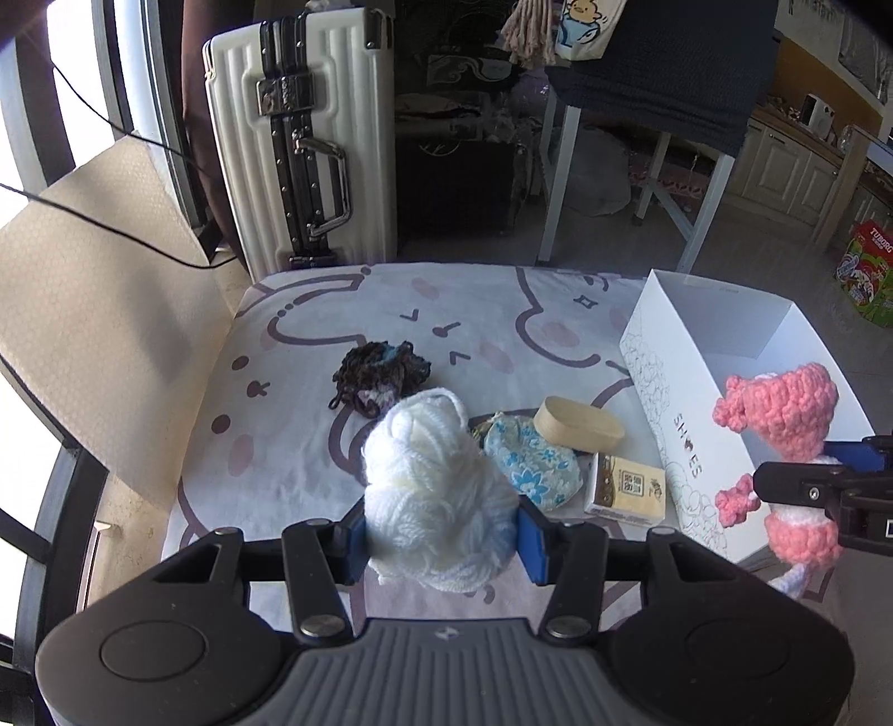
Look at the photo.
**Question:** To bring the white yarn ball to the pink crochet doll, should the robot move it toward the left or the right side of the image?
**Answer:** right

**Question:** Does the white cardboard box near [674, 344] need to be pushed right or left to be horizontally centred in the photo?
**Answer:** left

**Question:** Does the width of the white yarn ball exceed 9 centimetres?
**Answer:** no

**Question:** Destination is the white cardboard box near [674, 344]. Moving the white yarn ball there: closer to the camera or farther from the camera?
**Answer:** farther

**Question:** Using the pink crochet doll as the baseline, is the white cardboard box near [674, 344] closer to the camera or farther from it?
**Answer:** farther

